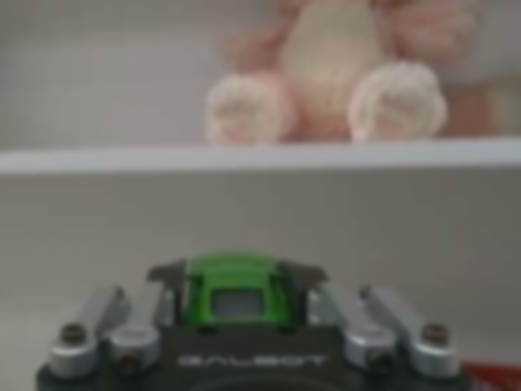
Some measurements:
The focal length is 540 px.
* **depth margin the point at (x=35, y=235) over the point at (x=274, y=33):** 15.9 cm
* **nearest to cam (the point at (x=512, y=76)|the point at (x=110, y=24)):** the point at (x=512, y=76)
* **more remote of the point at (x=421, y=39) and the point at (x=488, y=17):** the point at (x=488, y=17)
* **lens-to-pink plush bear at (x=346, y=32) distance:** 50.4 cm
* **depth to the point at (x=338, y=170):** 63.9 cm
